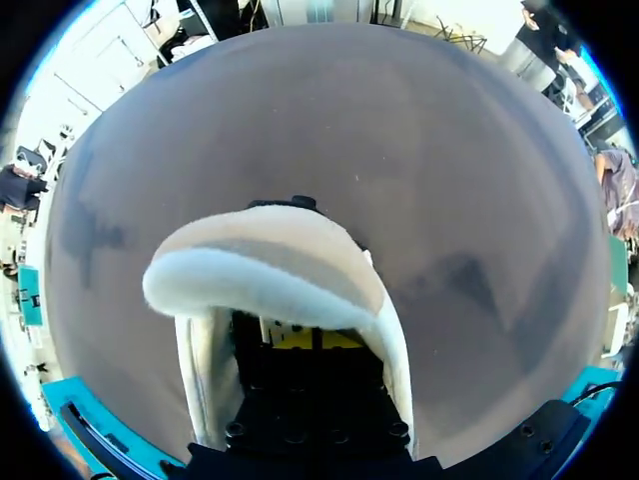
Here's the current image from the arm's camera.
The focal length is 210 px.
the camera and the surface at (475,342) less than 30 centimetres apart? Yes or no?
Yes
Guess how far the surface at (469,390) is from the lens.
11.7 centimetres
Find the distance between the surface at (216,159) and the camera.
16.0 centimetres
camera to the surface at (495,285) distance pls
12.9 centimetres
Next, the distance between the surface at (321,89) and the surface at (495,285).
23.8 centimetres
Kindly provide the distance between the surface at (251,389) and the surface at (475,342).
16.8 centimetres
Where along the depth axis is the surface at (251,389), counting from the camera?
6.1 centimetres
